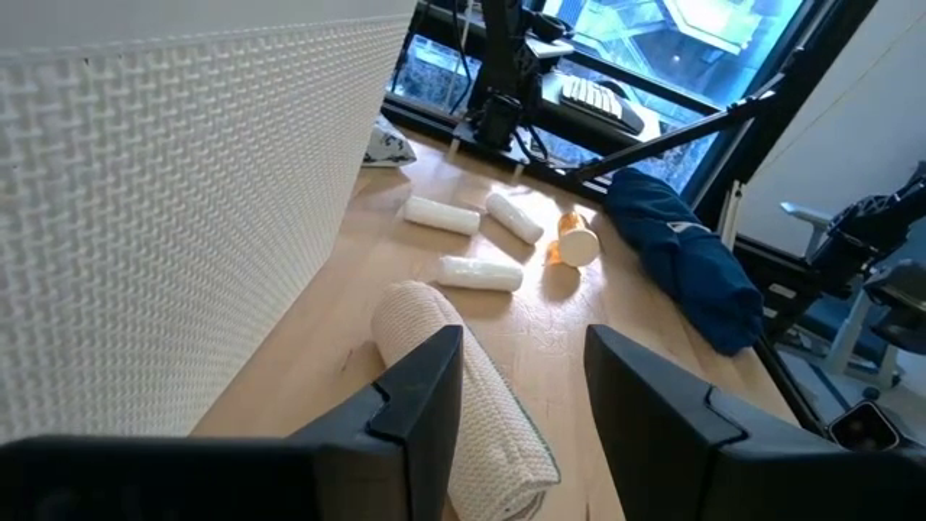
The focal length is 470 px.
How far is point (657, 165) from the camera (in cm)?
76.7
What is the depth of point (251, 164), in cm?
16.9
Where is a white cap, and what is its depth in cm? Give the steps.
Location: (580, 248)
Endpoints: (559, 252), (598, 242)
Apparent size = √((598 − 559)² + (252 − 242)²) = 40 px
Actual size ≈ 4.7 cm
Depth = focal length × actual size ÷ apparent size = 470 × 4.7 ÷ 40 = 55.2 cm
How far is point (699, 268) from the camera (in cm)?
53.4
